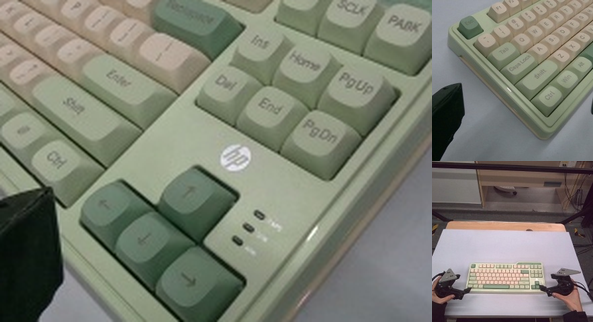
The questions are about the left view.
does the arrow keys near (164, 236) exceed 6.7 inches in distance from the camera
No.
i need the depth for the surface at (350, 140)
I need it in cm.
It's about 13 centimeters away.
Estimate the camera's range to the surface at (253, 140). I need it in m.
Estimated at 0.14 meters.
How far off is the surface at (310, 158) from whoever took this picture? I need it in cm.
The depth is 13 centimeters.
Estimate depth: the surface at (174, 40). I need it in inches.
The camera is 6 inches from the surface at (174, 40).
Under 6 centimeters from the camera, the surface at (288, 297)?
No.
